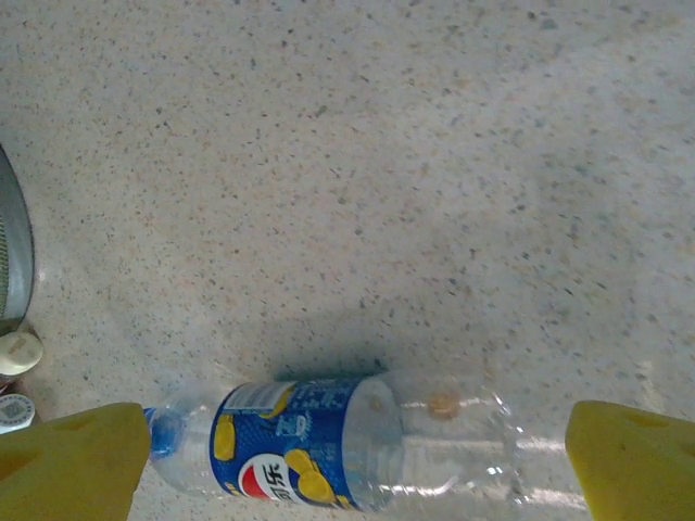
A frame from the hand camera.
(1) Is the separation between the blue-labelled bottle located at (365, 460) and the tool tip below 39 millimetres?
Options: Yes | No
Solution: No
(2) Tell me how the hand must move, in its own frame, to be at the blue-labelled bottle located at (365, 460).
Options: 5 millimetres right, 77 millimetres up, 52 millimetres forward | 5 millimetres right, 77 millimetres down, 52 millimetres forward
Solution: 5 millimetres right, 77 millimetres down, 52 millimetres forward
